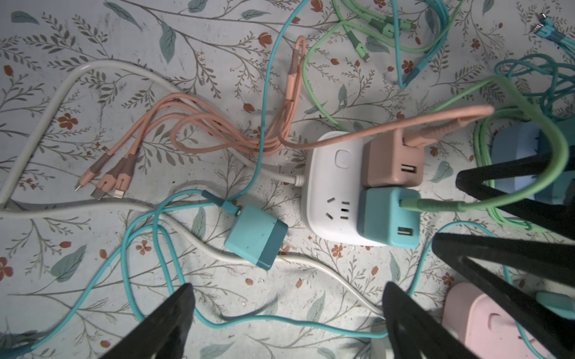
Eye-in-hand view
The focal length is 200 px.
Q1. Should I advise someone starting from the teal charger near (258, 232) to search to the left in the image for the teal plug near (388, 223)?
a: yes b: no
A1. b

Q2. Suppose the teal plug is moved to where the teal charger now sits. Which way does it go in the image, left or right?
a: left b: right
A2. a

